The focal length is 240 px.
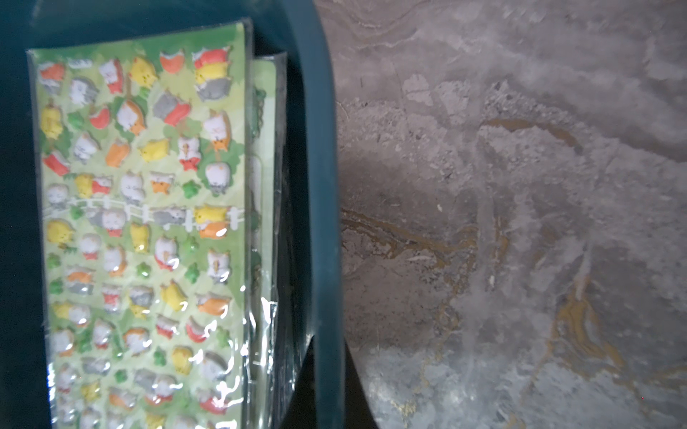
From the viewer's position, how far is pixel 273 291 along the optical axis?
0.274ft

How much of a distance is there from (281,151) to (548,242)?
11.9 centimetres

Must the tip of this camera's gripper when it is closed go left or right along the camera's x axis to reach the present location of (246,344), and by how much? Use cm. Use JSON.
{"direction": "left", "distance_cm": 3.0}

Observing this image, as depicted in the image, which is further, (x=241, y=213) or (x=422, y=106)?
(x=422, y=106)

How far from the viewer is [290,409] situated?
61mm

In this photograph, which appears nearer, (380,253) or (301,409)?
(301,409)

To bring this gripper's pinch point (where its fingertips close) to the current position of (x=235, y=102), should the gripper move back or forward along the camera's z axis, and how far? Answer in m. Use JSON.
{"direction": "back", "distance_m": 0.019}

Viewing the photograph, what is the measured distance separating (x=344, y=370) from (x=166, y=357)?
7.4cm

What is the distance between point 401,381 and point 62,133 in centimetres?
17.6

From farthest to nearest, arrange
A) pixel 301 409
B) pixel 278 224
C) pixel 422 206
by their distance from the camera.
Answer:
pixel 422 206 > pixel 278 224 > pixel 301 409

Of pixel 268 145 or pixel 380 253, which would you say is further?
pixel 380 253

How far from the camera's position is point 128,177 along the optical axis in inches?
3.45

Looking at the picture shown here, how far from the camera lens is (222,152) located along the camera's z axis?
0.08 metres

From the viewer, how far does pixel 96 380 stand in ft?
0.32

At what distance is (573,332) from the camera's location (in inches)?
4.03

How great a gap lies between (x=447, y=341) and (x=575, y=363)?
0.164ft

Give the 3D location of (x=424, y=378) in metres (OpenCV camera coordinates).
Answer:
(0.045, 0.076, 0.117)

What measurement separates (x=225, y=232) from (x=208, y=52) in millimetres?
54

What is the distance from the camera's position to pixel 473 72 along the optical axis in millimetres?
113

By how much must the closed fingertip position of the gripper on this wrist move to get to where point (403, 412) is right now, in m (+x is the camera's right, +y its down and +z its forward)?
(0.035, 0.042, 0.024)

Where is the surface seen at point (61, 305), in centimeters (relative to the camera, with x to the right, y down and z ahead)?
(-10.9, 3.6, 9.7)

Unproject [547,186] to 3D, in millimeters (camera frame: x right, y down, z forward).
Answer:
(95, -10, 105)

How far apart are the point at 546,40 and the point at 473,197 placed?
0.07 metres

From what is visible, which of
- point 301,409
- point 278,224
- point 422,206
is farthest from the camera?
point 422,206

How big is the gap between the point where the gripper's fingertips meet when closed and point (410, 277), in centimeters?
5.0

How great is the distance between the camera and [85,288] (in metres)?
0.10

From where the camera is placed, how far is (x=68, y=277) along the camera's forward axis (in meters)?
0.10
